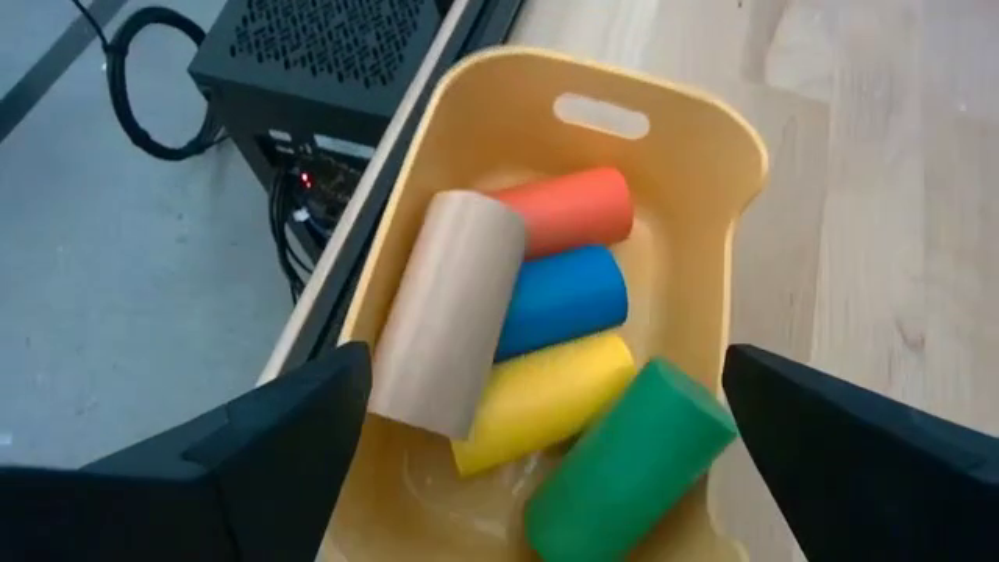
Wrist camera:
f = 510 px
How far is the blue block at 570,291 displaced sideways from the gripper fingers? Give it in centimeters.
Roughly 1.0 centimeters to the right.
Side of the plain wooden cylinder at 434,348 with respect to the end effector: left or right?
I'm going with left.
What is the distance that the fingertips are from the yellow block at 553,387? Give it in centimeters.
3.4 centimeters away.
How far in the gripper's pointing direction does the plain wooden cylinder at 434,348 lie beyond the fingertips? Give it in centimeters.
About 0.7 centimeters along the axis.
